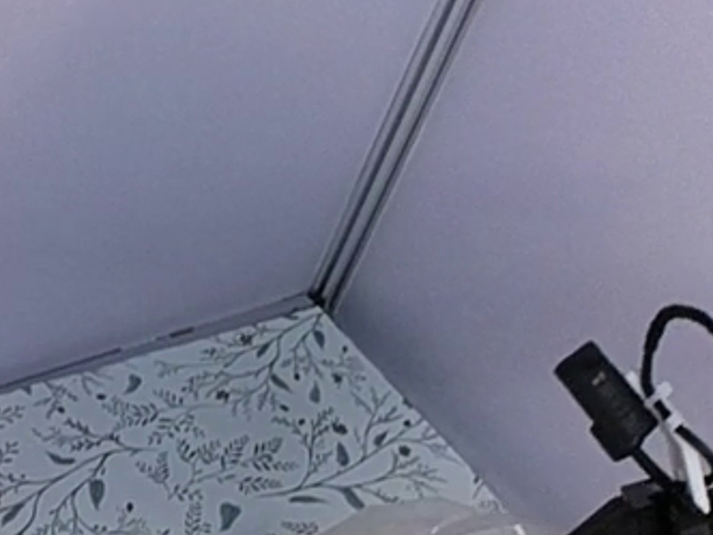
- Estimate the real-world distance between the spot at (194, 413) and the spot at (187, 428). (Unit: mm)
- about 21 mm
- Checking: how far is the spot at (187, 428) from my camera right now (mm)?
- about 671 mm
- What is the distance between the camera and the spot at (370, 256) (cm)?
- about 89.4 cm
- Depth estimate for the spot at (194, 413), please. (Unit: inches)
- about 27.1 in
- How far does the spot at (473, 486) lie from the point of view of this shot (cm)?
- about 75.5 cm
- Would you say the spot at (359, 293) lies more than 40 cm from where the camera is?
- yes
